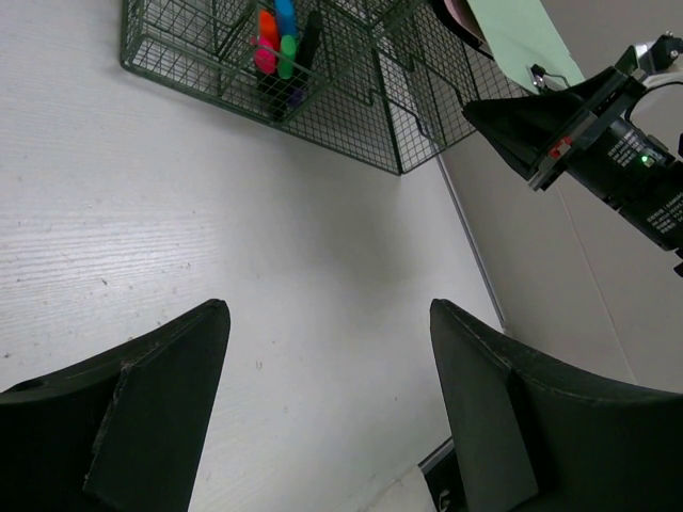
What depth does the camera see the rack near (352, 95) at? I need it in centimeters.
~58.1 cm.

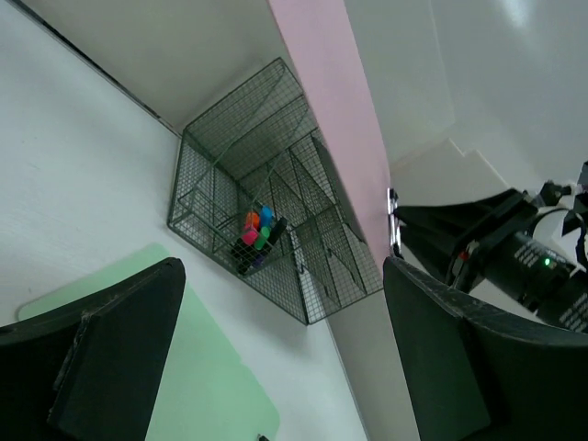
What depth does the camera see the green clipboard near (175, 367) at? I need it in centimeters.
~39.7 cm.

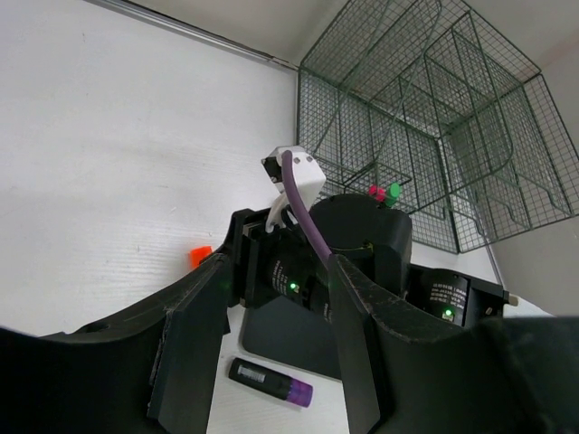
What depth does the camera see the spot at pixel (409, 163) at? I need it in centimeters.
~74.0 cm.

